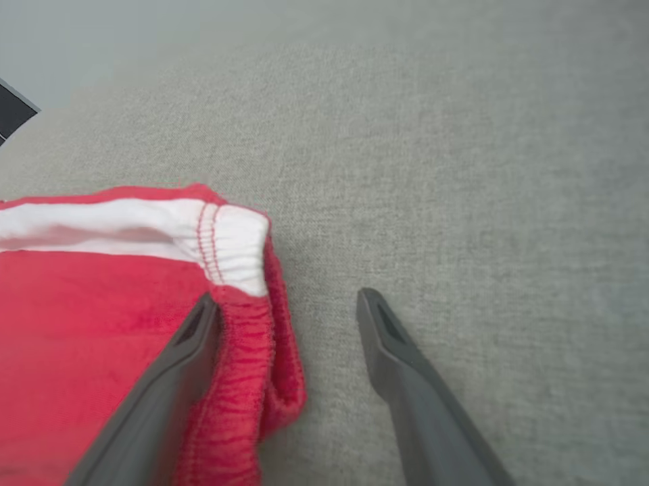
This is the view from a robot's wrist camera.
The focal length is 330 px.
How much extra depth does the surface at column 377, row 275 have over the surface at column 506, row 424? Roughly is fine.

about 3 centimetres

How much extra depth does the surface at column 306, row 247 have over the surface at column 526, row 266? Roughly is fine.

about 3 centimetres

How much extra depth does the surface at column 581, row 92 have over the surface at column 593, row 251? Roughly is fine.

about 2 centimetres

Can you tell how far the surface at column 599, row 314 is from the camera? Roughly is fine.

about 7 centimetres

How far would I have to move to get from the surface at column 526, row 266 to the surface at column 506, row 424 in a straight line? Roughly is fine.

about 4 centimetres

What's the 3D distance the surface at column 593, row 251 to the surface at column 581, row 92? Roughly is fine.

about 5 centimetres

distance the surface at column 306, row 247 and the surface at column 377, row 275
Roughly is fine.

about 3 centimetres

